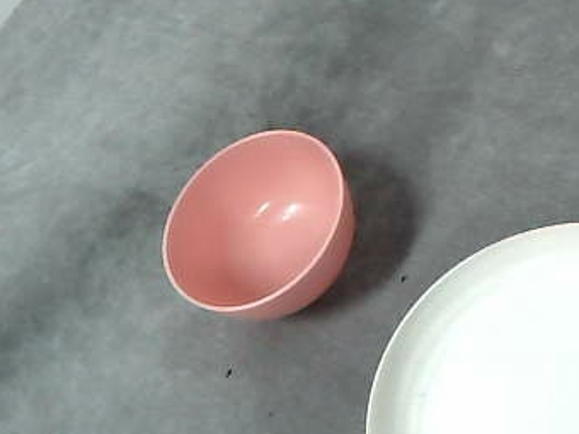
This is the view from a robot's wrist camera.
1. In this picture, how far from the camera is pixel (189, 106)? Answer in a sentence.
In this image, the depth of pixel (189, 106) is roughly 61.3 cm.
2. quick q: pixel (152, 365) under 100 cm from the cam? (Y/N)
Y
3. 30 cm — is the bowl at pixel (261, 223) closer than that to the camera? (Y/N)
N
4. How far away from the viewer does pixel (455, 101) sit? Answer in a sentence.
The estimated depth of pixel (455, 101) from the camera is 49.3 cm.
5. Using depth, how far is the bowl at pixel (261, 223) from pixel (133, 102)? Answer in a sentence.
A straight line from the bowl at pixel (261, 223) to pixel (133, 102) would be 20.8 cm long.
